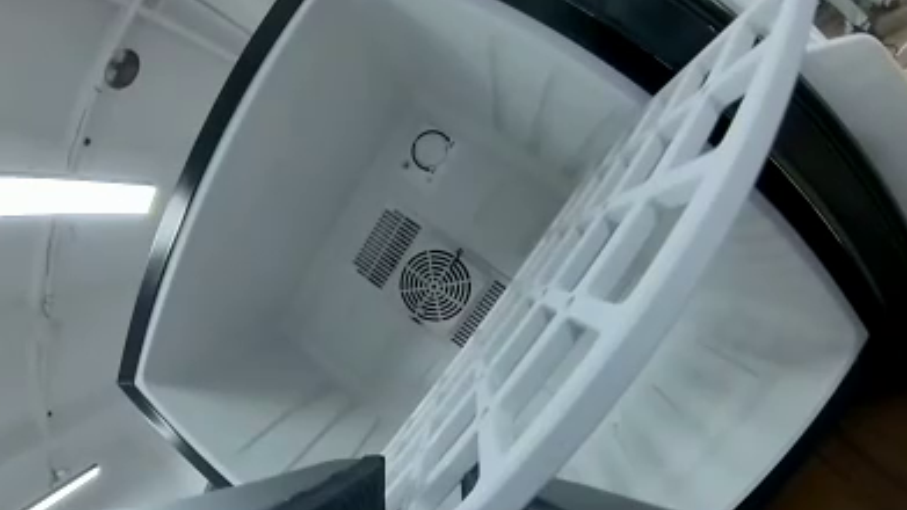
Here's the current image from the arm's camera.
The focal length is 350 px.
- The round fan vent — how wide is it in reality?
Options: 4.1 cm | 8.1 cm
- 8.1 cm
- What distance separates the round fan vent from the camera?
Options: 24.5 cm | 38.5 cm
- 38.5 cm
